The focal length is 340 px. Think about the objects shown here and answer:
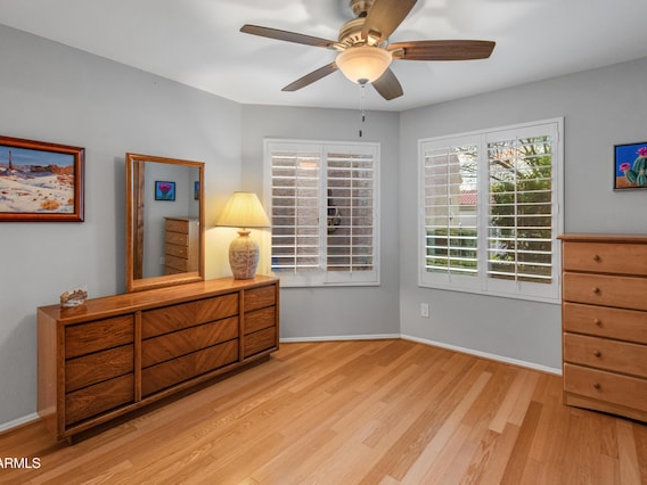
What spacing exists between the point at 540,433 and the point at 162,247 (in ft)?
9.56

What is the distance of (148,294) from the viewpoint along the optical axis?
2.53 metres

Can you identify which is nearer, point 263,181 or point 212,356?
point 212,356

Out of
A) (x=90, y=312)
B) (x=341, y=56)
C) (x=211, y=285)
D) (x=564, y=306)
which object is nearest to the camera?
(x=341, y=56)

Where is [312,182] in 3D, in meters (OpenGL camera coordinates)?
(-0.11, 0.61, -3.51)

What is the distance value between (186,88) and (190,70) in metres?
0.33

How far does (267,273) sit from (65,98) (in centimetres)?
211

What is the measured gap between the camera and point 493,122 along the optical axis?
3.08m

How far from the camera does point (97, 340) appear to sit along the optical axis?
79.2 inches

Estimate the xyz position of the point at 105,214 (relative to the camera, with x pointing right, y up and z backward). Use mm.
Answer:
(-1601, 205, -2511)

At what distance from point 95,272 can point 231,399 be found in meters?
1.34

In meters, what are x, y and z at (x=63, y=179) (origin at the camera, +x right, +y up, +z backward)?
(-1.74, 0.42, -2.29)

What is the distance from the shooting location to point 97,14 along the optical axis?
6.43ft

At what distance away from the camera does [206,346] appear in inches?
102

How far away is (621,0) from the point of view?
1.81 m

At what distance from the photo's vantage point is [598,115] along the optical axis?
262cm

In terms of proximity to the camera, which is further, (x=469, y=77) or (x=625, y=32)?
(x=469, y=77)

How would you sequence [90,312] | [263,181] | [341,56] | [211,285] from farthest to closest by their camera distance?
[263,181] > [211,285] > [90,312] > [341,56]

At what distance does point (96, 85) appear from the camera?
2433mm

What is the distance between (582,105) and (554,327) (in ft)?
5.89

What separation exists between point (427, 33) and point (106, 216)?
2540mm

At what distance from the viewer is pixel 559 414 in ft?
7.41
